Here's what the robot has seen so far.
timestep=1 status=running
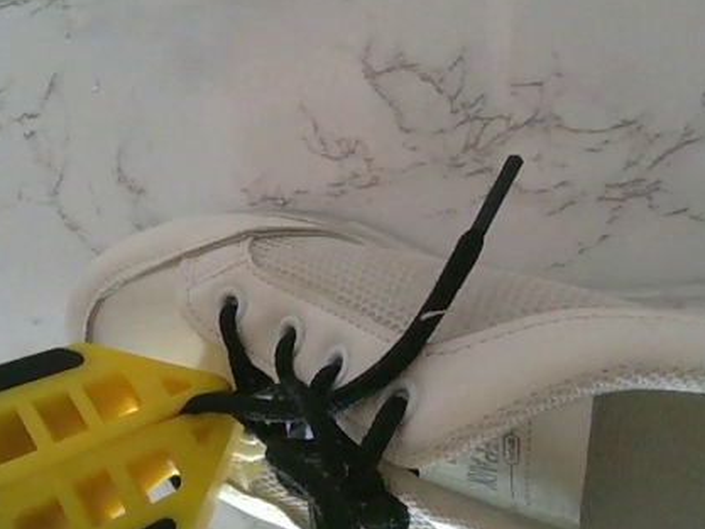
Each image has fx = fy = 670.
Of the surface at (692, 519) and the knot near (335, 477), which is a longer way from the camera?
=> the surface at (692, 519)
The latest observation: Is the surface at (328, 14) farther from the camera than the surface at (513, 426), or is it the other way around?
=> the surface at (328, 14)
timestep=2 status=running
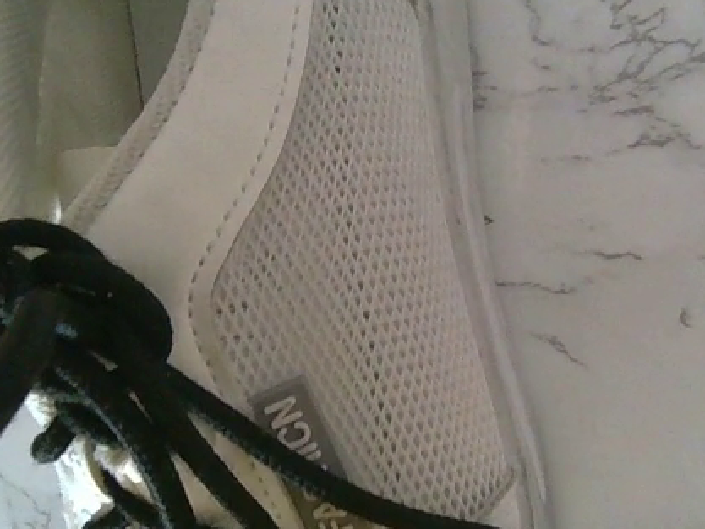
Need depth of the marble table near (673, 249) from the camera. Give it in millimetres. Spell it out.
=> one hundred thirty millimetres
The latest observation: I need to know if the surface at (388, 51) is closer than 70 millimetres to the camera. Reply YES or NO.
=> NO
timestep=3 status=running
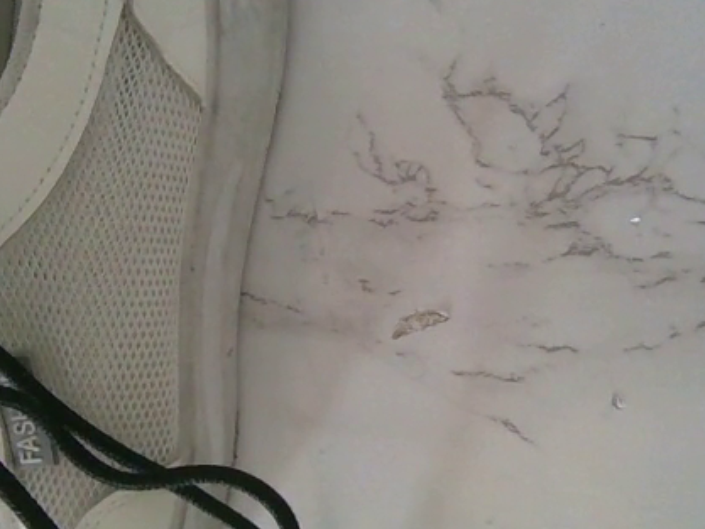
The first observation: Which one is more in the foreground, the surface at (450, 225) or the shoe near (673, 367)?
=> the shoe near (673, 367)
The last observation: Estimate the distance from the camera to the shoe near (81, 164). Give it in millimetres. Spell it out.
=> one hundred thirty-seven millimetres
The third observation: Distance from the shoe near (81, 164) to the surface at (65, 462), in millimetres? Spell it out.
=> sixty-four millimetres
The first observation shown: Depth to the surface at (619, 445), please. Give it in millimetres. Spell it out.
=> one hundred sixty-four millimetres
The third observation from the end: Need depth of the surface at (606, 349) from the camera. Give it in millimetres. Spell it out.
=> one hundred six millimetres
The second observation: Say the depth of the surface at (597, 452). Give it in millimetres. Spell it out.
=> one hundred thirty-two millimetres
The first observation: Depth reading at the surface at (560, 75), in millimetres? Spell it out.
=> one hundred seventy-two millimetres
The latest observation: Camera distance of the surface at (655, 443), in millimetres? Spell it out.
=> one hundred forty-five millimetres
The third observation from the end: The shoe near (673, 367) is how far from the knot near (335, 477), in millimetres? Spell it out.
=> fifty-seven millimetres
